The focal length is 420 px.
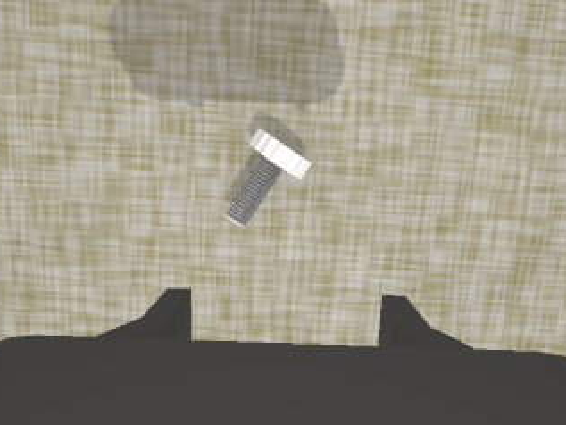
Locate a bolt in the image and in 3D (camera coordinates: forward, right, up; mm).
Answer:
(265, 175), at (308, -13, 28)

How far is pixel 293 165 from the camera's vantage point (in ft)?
0.962

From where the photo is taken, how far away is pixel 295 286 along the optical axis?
0.359 meters

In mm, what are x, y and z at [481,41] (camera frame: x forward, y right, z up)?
(321, 156, 135)

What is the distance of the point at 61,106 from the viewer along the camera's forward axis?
32.6 cm

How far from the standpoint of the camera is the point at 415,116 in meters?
0.332

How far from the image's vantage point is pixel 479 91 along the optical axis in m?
0.328

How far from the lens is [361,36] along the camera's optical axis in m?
0.319

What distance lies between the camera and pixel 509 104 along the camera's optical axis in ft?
1.085

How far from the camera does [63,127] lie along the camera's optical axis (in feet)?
1.080

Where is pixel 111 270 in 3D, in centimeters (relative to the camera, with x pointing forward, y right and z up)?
(35.3, -14.3, -4.7)
